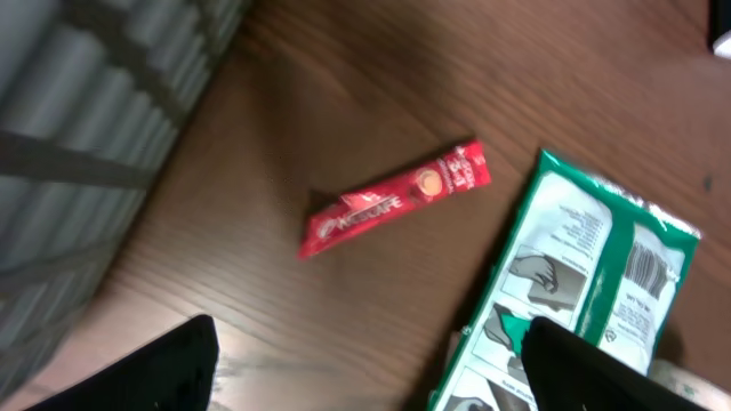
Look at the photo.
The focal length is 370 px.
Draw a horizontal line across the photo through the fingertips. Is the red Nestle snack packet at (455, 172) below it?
No.

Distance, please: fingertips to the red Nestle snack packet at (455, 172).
0.195 meters.

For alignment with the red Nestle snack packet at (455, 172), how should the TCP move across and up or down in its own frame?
Right: 0.064 meters, down: 0.025 meters.

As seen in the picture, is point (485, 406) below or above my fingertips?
Below.

